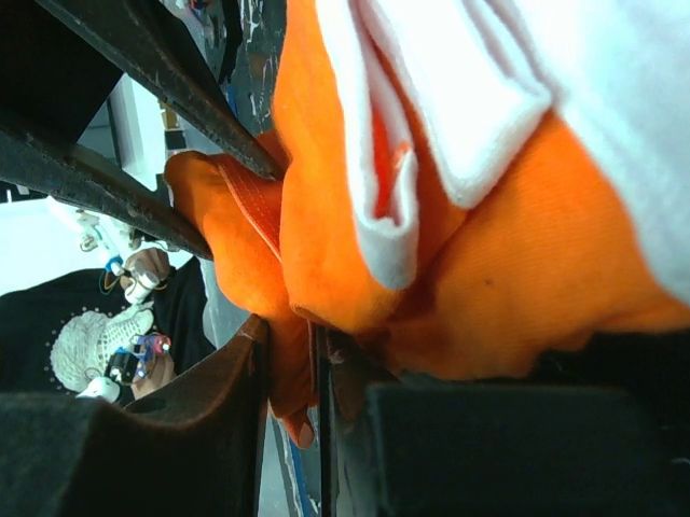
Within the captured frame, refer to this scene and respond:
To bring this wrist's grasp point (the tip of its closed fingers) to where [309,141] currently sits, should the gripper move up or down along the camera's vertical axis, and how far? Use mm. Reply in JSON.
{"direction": "up", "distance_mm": 48}

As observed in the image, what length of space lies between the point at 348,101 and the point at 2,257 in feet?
8.156

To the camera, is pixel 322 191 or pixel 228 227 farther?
pixel 228 227

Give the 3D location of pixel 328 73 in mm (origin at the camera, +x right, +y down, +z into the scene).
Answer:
(-4, -37, 94)

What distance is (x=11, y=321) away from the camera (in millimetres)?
1052

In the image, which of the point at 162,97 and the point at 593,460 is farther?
the point at 162,97

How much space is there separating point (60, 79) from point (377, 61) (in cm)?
12.7

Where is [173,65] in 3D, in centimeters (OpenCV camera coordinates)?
(-4.6, -5.1, 12.2)

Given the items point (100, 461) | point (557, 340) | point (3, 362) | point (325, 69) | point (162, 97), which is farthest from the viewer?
point (3, 362)

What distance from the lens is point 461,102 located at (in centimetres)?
5.8

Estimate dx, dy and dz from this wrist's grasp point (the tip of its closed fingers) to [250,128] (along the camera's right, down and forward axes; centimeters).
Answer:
(-4.1, -9.8, 13.4)

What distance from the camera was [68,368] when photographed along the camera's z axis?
102.0 cm

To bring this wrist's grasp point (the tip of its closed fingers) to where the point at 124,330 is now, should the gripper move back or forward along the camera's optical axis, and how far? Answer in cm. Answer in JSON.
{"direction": "forward", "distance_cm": 88.8}

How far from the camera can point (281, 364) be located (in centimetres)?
11.6

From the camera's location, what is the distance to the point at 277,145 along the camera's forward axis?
142 millimetres

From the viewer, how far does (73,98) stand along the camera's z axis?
0.155 m

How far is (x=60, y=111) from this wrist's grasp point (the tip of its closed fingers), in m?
0.106

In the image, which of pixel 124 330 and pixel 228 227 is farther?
pixel 124 330

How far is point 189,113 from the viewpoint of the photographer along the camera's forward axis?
0.417 ft

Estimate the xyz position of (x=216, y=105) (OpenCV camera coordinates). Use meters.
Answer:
(-0.036, -0.043, 0.130)

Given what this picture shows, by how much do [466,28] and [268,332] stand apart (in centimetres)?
8.7

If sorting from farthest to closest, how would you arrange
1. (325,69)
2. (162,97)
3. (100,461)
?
(162,97) → (325,69) → (100,461)

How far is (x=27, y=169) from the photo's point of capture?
118 mm

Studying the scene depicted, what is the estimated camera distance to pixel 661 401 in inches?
2.52

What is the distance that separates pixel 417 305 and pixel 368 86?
39 millimetres

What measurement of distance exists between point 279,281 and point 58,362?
112.0cm
